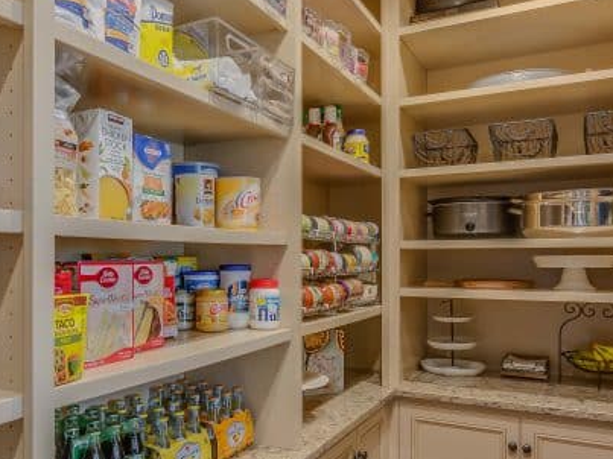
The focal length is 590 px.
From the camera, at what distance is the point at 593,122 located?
2.34 metres

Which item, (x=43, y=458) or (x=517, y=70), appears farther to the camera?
(x=517, y=70)

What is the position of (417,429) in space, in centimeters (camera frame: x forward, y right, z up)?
(242, 44, -81)

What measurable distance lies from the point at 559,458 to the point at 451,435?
0.37 meters

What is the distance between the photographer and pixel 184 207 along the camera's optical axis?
1.45m

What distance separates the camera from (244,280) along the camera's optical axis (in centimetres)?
163

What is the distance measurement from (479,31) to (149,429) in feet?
6.64

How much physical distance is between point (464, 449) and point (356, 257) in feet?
2.82

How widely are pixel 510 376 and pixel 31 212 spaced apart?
2.27 meters

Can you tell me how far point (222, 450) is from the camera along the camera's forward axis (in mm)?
1482

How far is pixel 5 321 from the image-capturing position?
834 millimetres

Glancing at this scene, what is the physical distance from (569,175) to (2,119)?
2.32 m

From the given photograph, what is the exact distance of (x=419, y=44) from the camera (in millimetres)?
2629

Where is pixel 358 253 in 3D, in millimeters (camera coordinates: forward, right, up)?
(2279, 186, -91)

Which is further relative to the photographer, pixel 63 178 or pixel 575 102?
pixel 575 102

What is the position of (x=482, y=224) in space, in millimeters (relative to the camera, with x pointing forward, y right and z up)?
(2415, 676, 18)

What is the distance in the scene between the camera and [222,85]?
135 centimetres

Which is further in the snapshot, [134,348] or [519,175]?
[519,175]

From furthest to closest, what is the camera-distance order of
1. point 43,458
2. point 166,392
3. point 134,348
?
1. point 166,392
2. point 134,348
3. point 43,458

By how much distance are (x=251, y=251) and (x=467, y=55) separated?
161cm

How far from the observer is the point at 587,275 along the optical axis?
2.61m

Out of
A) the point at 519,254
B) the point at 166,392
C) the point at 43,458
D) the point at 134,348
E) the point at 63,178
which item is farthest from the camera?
the point at 519,254

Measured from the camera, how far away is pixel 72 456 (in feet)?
3.52
